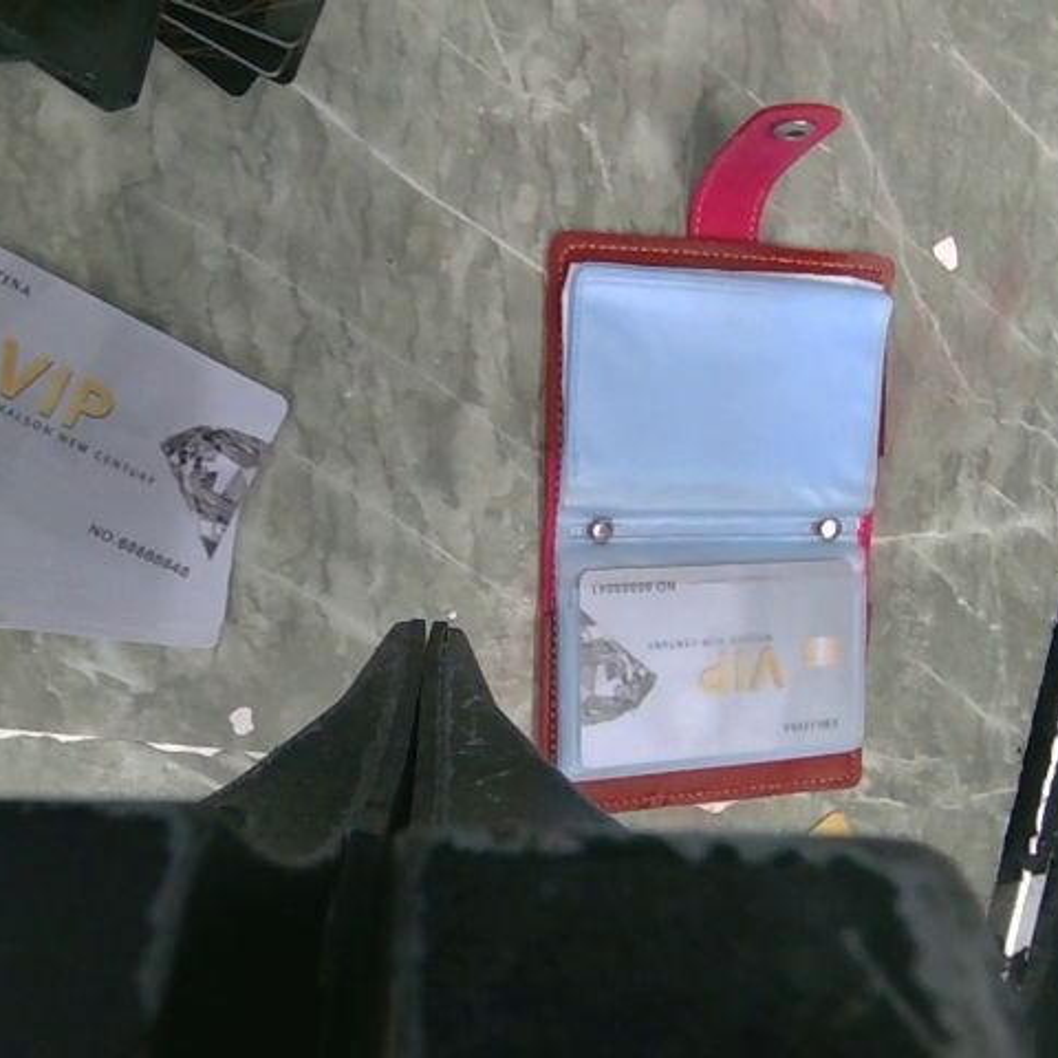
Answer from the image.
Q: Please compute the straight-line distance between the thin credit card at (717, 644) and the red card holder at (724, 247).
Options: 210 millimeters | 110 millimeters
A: 110 millimeters
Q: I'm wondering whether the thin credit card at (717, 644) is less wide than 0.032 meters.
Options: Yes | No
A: No
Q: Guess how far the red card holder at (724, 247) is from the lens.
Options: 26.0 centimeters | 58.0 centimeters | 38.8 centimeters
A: 26.0 centimeters
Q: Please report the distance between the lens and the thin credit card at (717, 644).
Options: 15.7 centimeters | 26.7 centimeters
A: 26.7 centimeters
